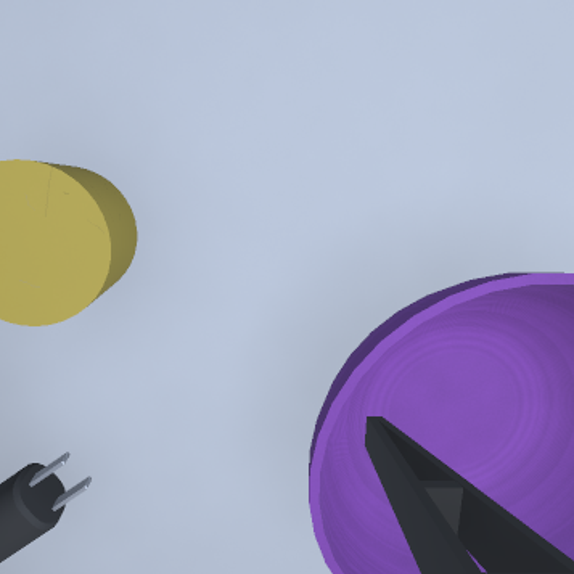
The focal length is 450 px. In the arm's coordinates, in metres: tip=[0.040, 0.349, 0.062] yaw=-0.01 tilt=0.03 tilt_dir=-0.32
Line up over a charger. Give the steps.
Charger: at (15, 513)
Going straight down, the gripper lands at: (193, 326)
Error right in the image ≈ -0.060 m
Error up in the image ≈ -0.060 m
Image right, in the arm's axes = (cos(yaw), sin(yaw)) = (cos(-0.01), sin(-0.01)) = (1.000, -0.010)
Image up, in the arm's axes = (-sin(yaw), cos(yaw)) = (0.010, 1.000)
Move = error right × image right + error up × image up = -0.060 × (1.000, -0.010) + (-0.060) × (0.010, 1.000) = (-0.061, -0.059) m
Target = tip + move = (0.040, 0.349) + (-0.061, -0.059) = (-0.021, 0.290) m
Length of the move = √((-0.061)² + (-0.059)²) = 0.085 m
Lined up already (within 0.02 m)? 0.085 ≥ 0.02, so no
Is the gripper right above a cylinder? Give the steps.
Cylinder: at (36, 240)
Going straight down, the gripper lands at: (193, 326)
Error right in the image ≈ -0.039 m
Error up in the image ≈ 0.037 m
Image right, in the arm's axes = (cos(yaw), sin(yaw)) = (cos(-0.01), sin(-0.01)) = (1.000, -0.010)
Image up, in the arm's axes = (-sin(yaw), cos(yaw)) = (0.010, 1.000)
Move = error right × image right + error up × image up = -0.039 × (1.000, -0.010) + 0.037 × (0.010, 1.000) = (-0.039, 0.037) m
Target = tip + move = (0.040, 0.349) + (-0.039, 0.037) = (0.001, 0.386) m
Length of the move = √((-0.039)² + 0.037²) = 0.054 m
Lined up (within 0.02 m)? 0.054 ≥ 0.02, so no
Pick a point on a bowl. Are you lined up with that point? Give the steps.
Bowl: at (533, 423)
Going straight down, the gripper lands at: (193, 326)
Error right in the image ≈ 0.132 m
Error up in the image ≈ -0.038 m
Image right, in the arm's axes = (cos(yaw), sin(yaw)) = (cos(-0.01), sin(-0.01)) = (1.000, -0.010)
Image up, in the arm's axes = (-sin(yaw), cos(yaw)) = (0.010, 1.000)
Move = error right × image right + error up × image up = 0.132 × (1.000, -0.010) + (-0.038) × (0.010, 1.000) = (0.132, -0.039) m
Target = tip + move = (0.040, 0.349) + (0.132, -0.039) = (0.172, 0.310) m
Length of the move = √(0.132² + (-0.039)²) = 0.138 m
Lined up (within 0.02 m)? 0.138 ≥ 0.02, so no
